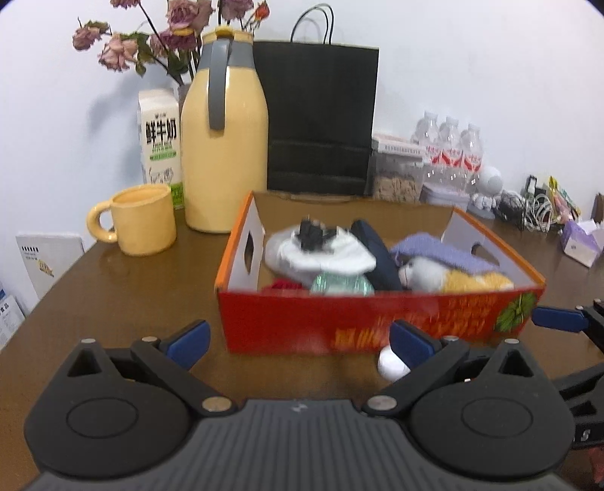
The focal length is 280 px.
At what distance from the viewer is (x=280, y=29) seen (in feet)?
1.541

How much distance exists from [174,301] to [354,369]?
194mm

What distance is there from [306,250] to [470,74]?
2.136 feet

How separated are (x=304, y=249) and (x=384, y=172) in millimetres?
330

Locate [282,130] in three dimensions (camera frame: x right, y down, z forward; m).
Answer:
(-0.033, -0.228, 0.492)

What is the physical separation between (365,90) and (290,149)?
0.181 meters

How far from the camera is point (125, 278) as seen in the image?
301 mm

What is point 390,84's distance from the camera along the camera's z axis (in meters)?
0.534

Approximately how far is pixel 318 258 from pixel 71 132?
79.3cm

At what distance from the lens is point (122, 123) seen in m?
0.549

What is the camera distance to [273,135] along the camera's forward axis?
19.54 inches

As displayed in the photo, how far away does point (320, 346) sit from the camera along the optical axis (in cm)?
21.9

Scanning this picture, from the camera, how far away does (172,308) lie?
0.877 ft

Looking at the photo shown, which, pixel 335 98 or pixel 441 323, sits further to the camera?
pixel 335 98

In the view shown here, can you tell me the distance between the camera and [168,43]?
324 mm

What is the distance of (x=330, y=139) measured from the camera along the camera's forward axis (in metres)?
0.494

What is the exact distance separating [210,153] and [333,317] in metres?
0.284

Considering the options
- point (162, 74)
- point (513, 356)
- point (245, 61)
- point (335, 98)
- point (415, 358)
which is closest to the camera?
point (513, 356)

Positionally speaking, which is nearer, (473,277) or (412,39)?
(473,277)

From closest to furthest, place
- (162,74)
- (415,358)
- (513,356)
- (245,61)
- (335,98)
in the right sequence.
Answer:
(513,356), (415,358), (245,61), (335,98), (162,74)

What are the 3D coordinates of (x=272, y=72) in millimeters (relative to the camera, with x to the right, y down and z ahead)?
(-51, -329, 441)

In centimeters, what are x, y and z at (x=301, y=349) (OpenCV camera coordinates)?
(0.1, 7.8, 21.9)

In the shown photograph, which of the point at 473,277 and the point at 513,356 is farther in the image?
the point at 473,277
